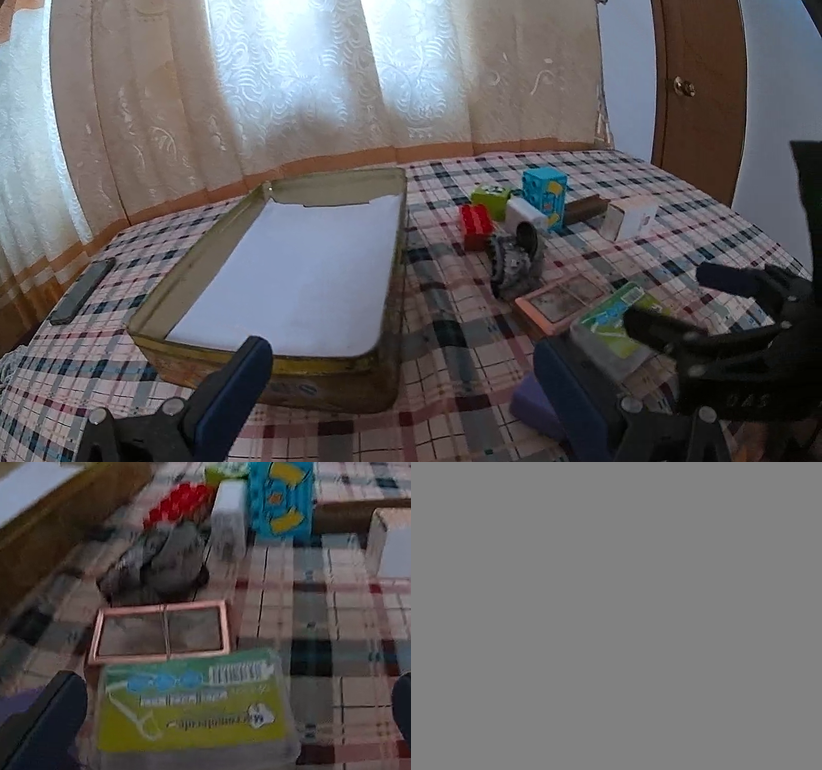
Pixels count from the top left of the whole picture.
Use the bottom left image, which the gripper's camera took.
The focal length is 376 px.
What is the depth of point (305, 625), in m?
0.200
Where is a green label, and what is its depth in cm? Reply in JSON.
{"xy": [194, 717], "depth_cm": 12.9}
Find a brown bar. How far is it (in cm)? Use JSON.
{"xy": [362, 511], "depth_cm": 26.8}
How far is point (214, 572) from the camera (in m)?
0.243
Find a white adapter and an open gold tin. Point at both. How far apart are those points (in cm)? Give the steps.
White adapter: pixel (229, 519), depth ≈ 23.6 cm
Open gold tin: pixel (2, 586), depth ≈ 21.2 cm
Difference in the image plane ≈ 15.5 cm
Depth difference = 23.6 − 21.2 = 2.4 cm
Distance = √(difference in the image plane² + depth difference²) = √(15.5² + 2.4²) = 15.7 cm
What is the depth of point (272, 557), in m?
0.252
